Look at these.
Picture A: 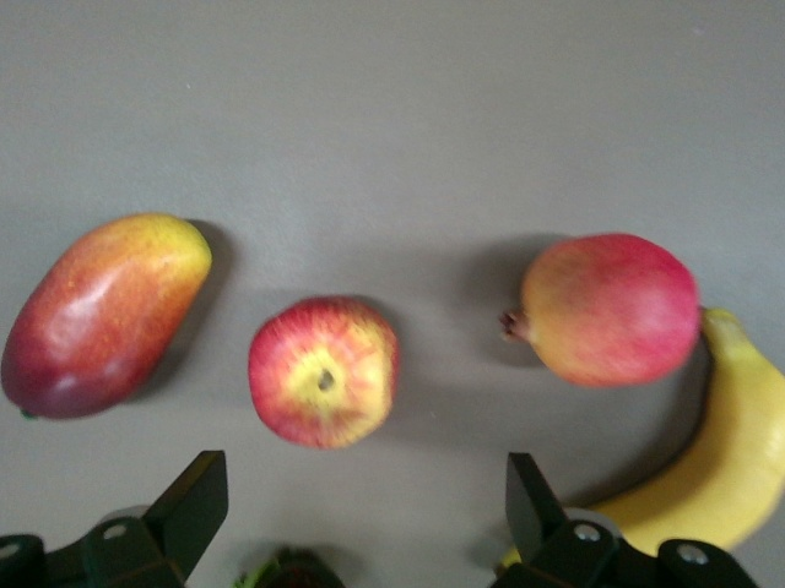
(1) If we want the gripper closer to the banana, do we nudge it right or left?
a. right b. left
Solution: a
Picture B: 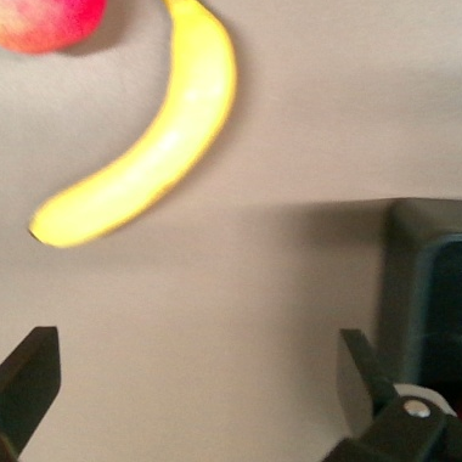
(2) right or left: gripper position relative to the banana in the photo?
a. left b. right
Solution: b
